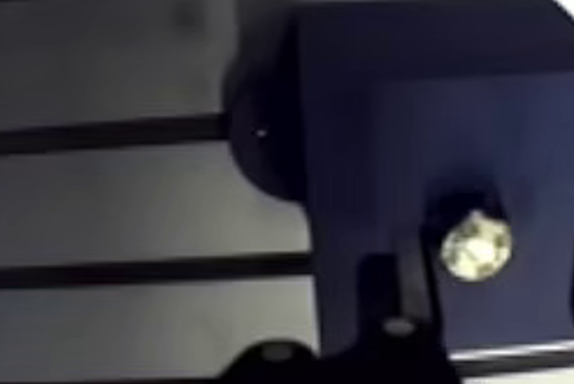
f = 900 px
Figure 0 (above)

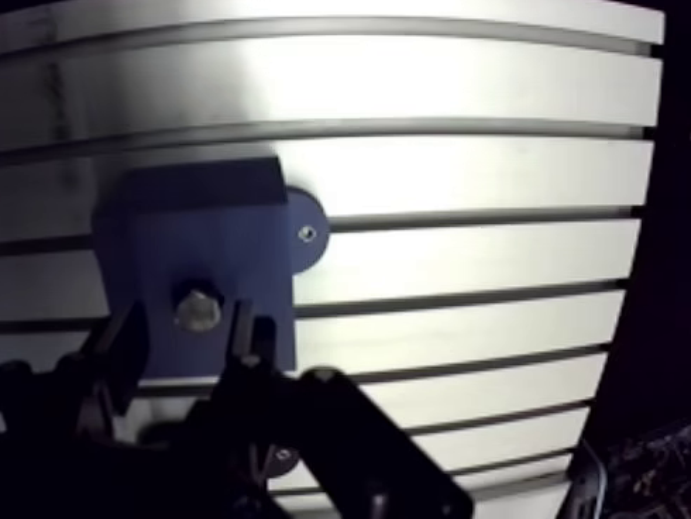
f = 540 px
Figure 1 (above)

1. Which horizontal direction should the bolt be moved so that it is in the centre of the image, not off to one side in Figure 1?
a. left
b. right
b
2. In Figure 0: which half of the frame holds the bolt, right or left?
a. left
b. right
b
